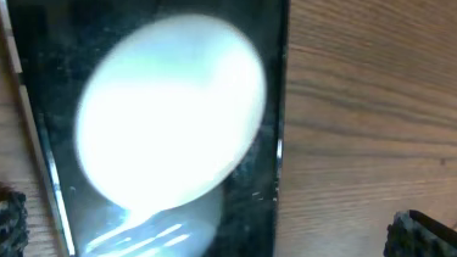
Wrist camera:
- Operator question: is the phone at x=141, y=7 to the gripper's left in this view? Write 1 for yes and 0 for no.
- 1
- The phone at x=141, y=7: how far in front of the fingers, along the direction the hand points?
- Approximately 22 millimetres.
